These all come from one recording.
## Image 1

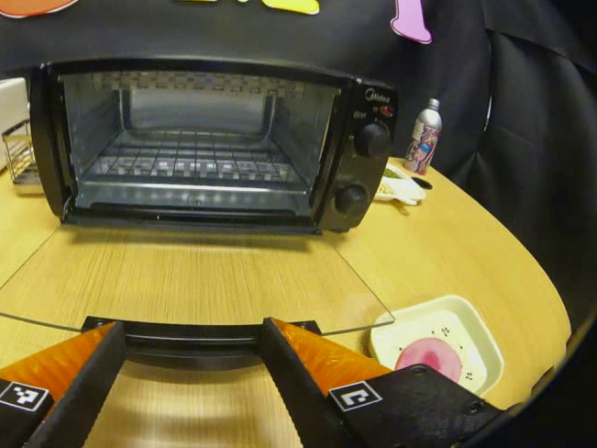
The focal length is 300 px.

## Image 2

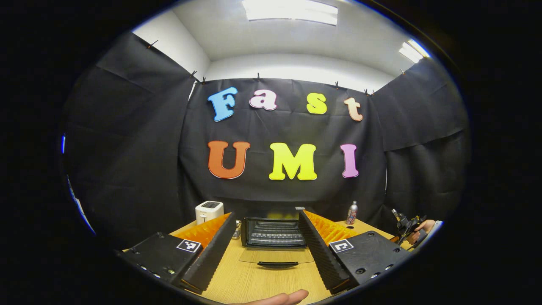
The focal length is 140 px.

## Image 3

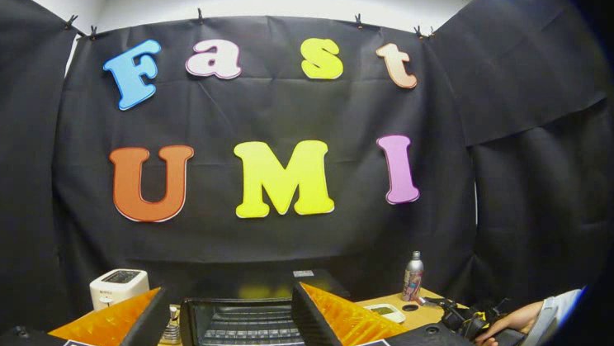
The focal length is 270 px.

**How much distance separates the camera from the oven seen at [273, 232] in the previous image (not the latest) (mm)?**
557 millimetres

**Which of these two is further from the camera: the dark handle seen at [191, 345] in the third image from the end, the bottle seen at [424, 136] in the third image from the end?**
The bottle

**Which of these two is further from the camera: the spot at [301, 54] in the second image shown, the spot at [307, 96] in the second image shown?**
The spot at [301, 54] in the second image shown

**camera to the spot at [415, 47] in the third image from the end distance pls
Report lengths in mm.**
609 millimetres

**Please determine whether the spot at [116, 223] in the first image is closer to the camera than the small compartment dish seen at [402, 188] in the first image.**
Yes

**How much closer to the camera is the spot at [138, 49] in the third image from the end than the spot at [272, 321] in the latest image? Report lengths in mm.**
145 millimetres

